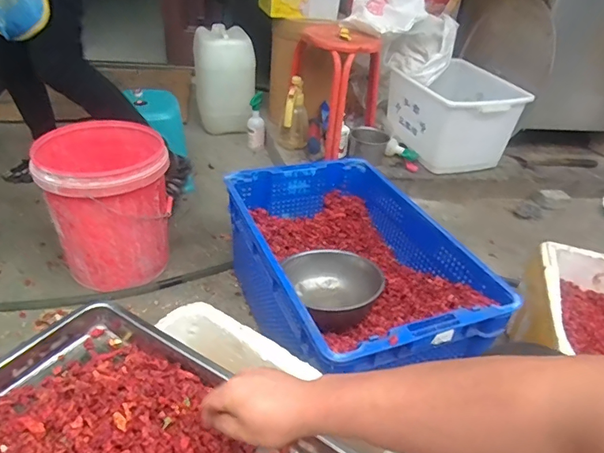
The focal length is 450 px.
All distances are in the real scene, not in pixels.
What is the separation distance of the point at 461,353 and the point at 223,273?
2.307 feet

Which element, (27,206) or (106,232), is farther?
(27,206)

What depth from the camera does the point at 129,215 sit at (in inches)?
43.91

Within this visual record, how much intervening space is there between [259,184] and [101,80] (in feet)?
1.87

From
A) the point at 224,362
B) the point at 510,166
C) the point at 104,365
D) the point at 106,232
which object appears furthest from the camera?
the point at 510,166

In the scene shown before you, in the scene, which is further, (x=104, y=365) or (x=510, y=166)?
(x=510, y=166)

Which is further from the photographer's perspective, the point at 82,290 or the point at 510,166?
the point at 510,166

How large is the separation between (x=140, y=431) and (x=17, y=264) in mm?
1008

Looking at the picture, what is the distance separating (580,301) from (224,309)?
0.91 metres

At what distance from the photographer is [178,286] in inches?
50.18

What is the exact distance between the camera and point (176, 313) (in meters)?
0.77

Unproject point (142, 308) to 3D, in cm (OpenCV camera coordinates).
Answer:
(-42.2, 21.5, 119.2)

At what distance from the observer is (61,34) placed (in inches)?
48.62

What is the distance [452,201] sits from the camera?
1851mm

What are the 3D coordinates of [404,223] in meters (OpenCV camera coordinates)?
(0.269, -0.008, 1.188)

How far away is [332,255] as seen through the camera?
1.22 metres

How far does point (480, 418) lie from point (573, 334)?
862mm

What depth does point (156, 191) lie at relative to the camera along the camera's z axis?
116.5 centimetres

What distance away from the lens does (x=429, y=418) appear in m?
0.35

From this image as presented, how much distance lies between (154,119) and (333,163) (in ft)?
2.20

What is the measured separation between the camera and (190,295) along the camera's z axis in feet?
4.06

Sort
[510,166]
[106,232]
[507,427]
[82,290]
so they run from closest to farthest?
[507,427], [106,232], [82,290], [510,166]

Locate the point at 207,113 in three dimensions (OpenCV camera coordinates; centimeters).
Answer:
(-42.1, -50.4, 202.1)
